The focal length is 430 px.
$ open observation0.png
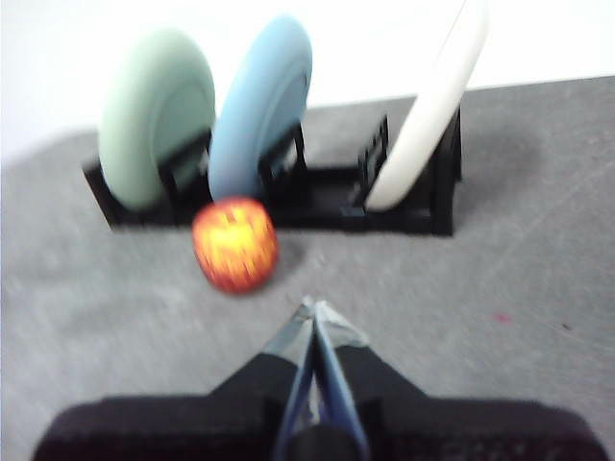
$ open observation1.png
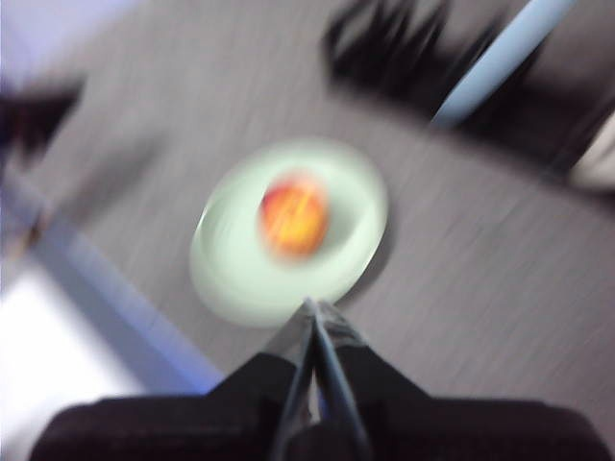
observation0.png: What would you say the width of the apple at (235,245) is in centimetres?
6.7 cm.
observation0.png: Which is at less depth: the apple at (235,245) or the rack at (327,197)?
The apple.
